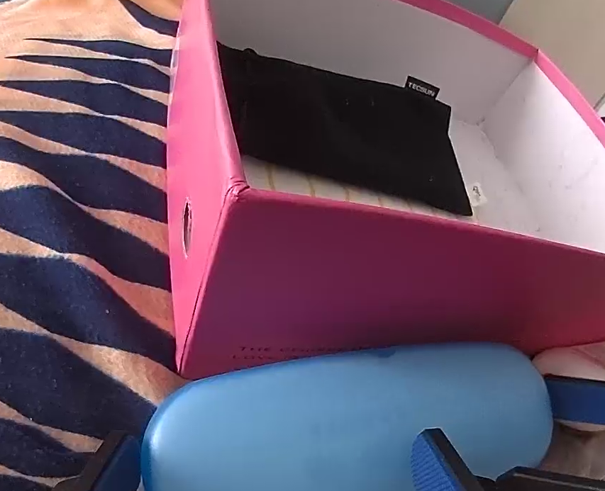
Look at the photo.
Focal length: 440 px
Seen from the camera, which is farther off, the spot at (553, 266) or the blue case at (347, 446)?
the spot at (553, 266)

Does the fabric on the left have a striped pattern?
Yes, it has dark, wavy stripes on an orange-tan background.

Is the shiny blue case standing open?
No, the blue case is shut.

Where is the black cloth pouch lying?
The black pouch is lying inside the pink box.

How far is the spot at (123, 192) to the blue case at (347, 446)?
6.5 inches

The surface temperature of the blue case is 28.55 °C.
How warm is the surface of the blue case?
The surface of the blue case is at 28.55 °C.

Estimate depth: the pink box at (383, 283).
4.9 inches

